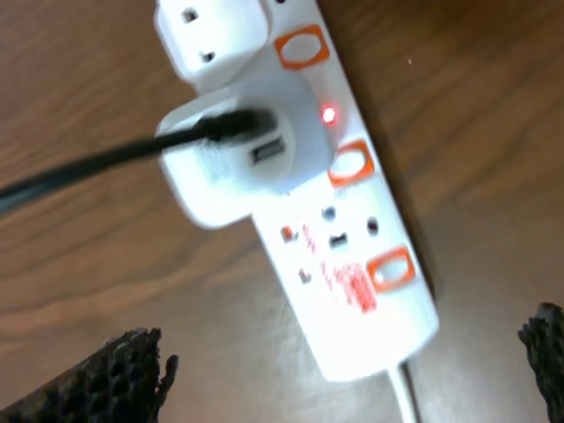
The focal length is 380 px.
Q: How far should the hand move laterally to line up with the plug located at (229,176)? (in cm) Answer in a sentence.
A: The side offset from the fingertips to the plug located at (229,176) works out to 3.8 cm to the left.
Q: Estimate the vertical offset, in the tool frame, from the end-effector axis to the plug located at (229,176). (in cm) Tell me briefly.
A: It's 2.3 cm up in the gripper's frame.
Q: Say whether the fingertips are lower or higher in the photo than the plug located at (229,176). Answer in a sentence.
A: In the photo, the fingertips appear lower than the plug located at (229,176).
